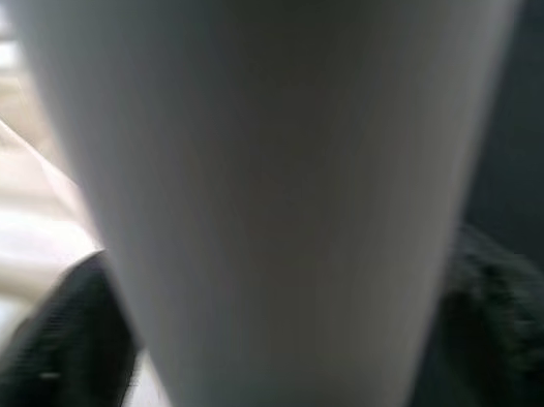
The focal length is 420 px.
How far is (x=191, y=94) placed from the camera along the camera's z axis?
0.136 feet

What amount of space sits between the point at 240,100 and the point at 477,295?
0.052 m

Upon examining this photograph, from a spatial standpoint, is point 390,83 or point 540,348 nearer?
point 390,83

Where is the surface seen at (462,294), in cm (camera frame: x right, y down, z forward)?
(3.2, 1.5, 7.2)

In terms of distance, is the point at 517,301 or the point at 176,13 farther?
the point at 517,301

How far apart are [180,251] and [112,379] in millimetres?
33

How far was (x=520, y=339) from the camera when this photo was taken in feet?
0.213

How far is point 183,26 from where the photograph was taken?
3.8cm

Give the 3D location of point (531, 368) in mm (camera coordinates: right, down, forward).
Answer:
(38, 24, 64)

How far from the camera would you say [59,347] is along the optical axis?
0.061m

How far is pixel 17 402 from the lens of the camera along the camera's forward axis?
56 mm

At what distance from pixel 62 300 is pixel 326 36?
5.8 cm

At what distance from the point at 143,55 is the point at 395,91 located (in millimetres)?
25

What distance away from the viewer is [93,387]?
6.7cm

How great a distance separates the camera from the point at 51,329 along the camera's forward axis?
0.205ft

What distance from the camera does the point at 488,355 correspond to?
0.228ft

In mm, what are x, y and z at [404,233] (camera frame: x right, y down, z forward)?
(17, 4, 54)

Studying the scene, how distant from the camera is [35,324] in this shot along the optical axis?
6.3 cm

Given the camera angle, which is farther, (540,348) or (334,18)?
(540,348)
